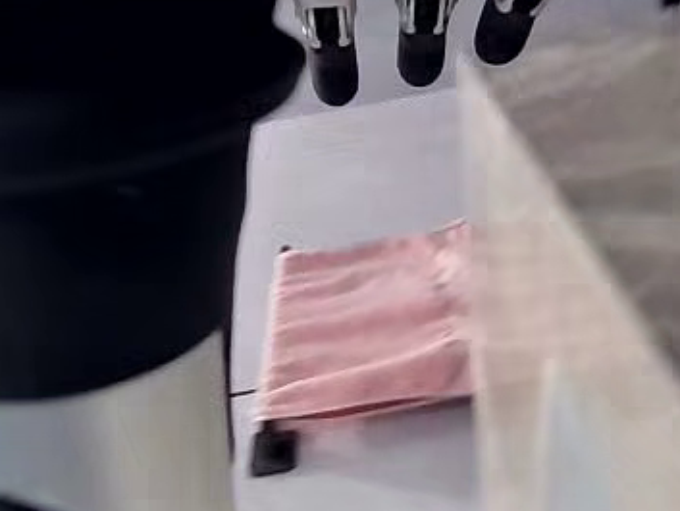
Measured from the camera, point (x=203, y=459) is 69 mm away.
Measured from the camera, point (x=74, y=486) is 61 mm away.
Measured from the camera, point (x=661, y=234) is 215 mm away.
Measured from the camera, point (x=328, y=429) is 674 mm away.
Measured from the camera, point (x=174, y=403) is 62 mm away.
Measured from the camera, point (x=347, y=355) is 703 mm away.
